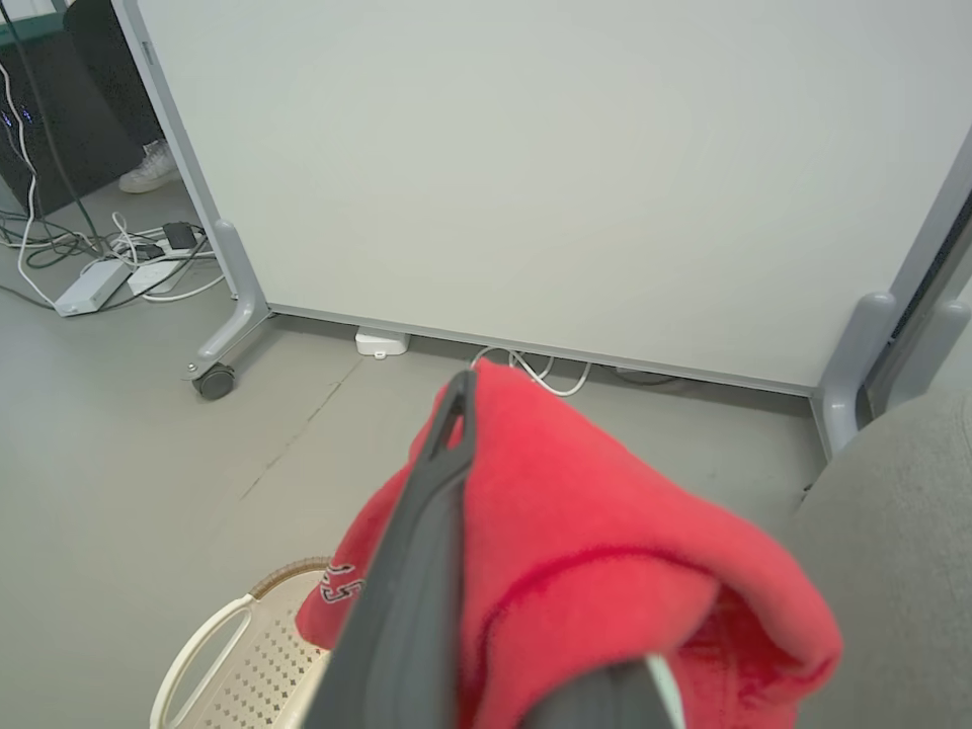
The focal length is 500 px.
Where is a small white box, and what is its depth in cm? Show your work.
Position in the image: (382, 342)
Edge pixels: (356, 340), (407, 348)
Size in pixels = sqrt((407 - 356)^2 + (348 - 340)^2) = 52 px
Actual size ≈ 9.3 cm
Depth = focal length * actual size / size in pixels = 500 * 9.3 / 52 = 89.4 cm
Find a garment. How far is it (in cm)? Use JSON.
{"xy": [94, 28], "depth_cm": 141.6}
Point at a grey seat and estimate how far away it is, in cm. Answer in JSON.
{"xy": [967, 535], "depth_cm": 26.0}
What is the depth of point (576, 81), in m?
0.527
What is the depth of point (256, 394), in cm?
84.2
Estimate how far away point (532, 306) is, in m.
0.738
